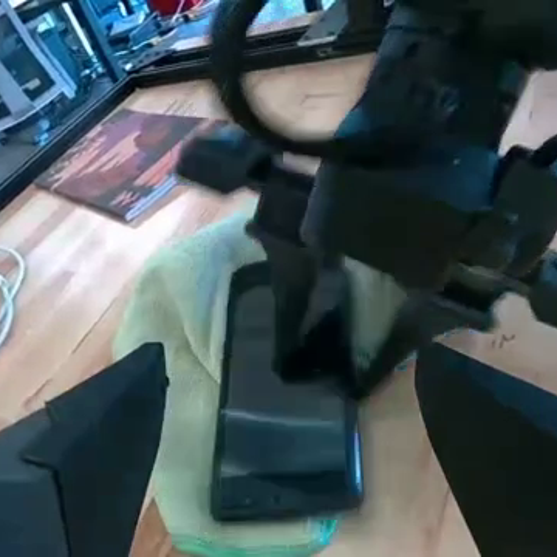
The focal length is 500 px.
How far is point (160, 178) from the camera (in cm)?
51.3
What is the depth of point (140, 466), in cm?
8.7
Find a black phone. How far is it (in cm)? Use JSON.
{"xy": [283, 426], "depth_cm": 24.7}
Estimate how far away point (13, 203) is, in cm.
62.0
